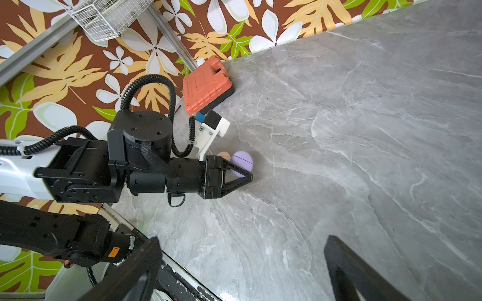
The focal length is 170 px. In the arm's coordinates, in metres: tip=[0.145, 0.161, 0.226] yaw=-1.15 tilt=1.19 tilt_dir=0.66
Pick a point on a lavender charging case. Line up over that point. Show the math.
Lavender charging case: at (242, 161)
Spot straight below the gripper: (315, 275)
Error right in the image ≈ -0.081 m
Error up in the image ≈ 0.170 m
Image right, in the arm's axes = (cos(yaw), sin(yaw)) = (cos(-1.15), sin(-1.15)) = (0.408, -0.913)
Image up, in the arm's axes = (-sin(yaw), cos(yaw)) = (0.913, 0.408)
Move = error right × image right + error up × image up = -0.081 × (0.408, -0.913) + 0.170 × (0.913, 0.408) = (0.122, 0.143) m
New position = tip + move = (0.145, 0.161) + (0.122, 0.143) = (0.267, 0.304) m
Distance to move = √(0.122² + 0.143²) = 0.188 m
Lined up already (within 0.02 m)? 0.188 ≥ 0.02, so no
